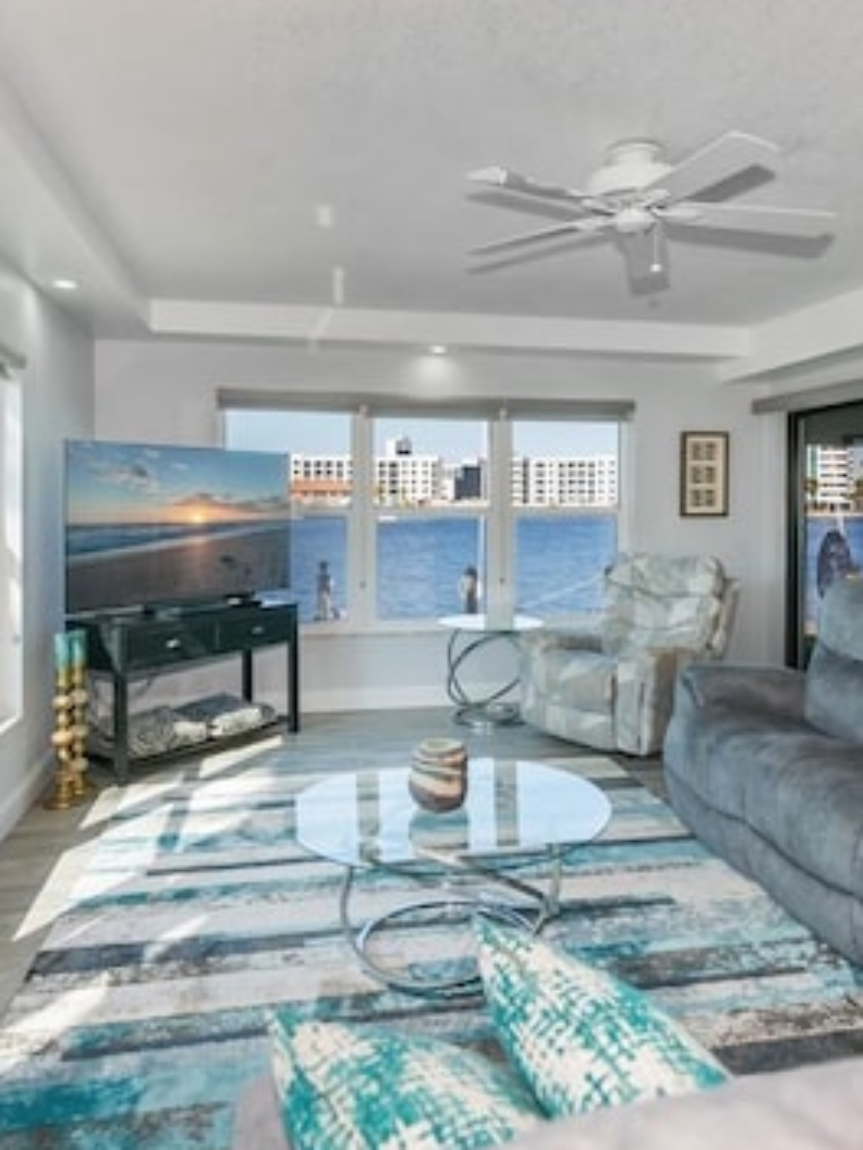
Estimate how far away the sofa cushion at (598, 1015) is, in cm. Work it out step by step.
Opposite edges: (475, 932), (730, 1075)
Real span ≈ 28.7 cm
Span in pixels = √((730 − 475)² + (1075 − 932)²) = 292 px
Focal length ≈ 850 px
Distance = focal length × real span / span in pixels = 850 × 28.7 / 292 = 83.5 cm
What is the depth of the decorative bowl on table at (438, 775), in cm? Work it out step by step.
Opposite edges: (437, 738), (437, 813)
Real span ≈ 23.9 cm
Span in pixels = 813 − 738 = 75 px
Distance = focal length × real span / span in pixels = 850 × 23.9 / 75 = 270.9 cm
